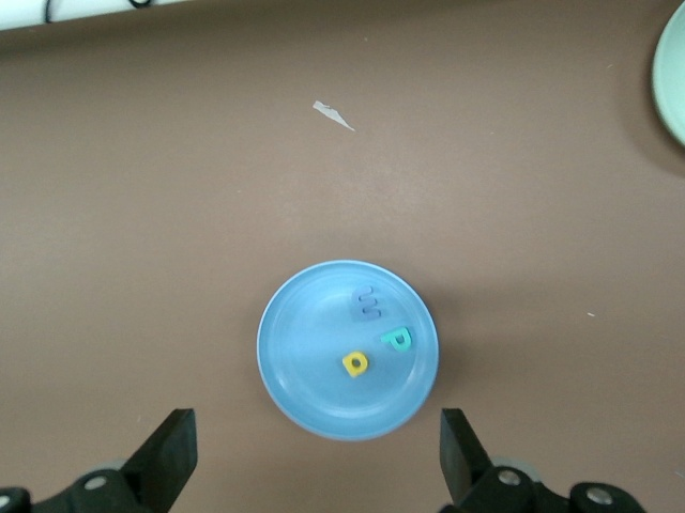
How far back from the lens is the blue plate near (299, 374)?
Answer:
47.1 centimetres
Determine whether the spot at (245, 48) is located at a distance greater than 20 centimetres from the camera. Yes or no?
Answer:
Yes
Range to the spot at (338, 290)?
Answer:
46.3 centimetres
What's the depth of the spot at (194, 221) in this frame?
Answer:
48.2 centimetres
From where this photo was taken, how far away is the spot at (404, 222)?
Answer:
45.9 centimetres
